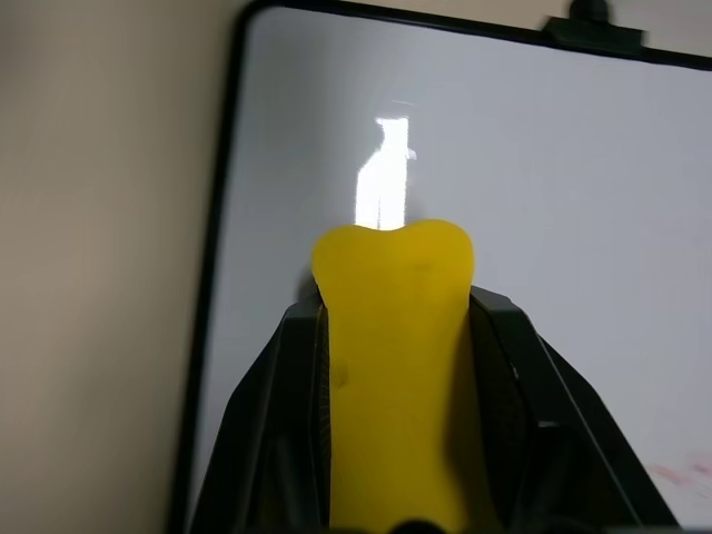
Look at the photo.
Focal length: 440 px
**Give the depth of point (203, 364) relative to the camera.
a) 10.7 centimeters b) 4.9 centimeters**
a) 10.7 centimeters

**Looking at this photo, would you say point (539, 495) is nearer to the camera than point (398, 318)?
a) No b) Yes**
b) Yes

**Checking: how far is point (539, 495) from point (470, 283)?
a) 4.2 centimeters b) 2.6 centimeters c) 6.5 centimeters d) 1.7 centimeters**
a) 4.2 centimeters

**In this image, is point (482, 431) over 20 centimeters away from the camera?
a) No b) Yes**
a) No

